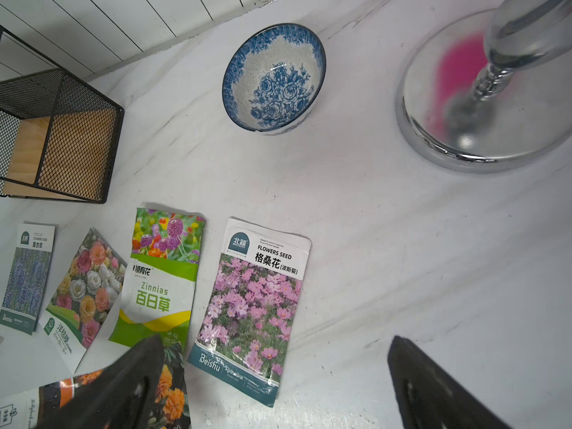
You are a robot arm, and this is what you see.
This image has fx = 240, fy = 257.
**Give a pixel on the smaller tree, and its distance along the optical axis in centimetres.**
Not in frame

**Point to the lavender packet, then give the depth in centimetres.**
<28, 277>, 43 centimeters

**In this picture, how far from the camera is pixel <371, 290>? Answer in centimetres. No need to be exact.**
25

**Work out how much farther the rose packet at pixel <86, 289> lies from the camera than pixel <262, 219> does. Answer in centimetres. No need to be exact.**
8

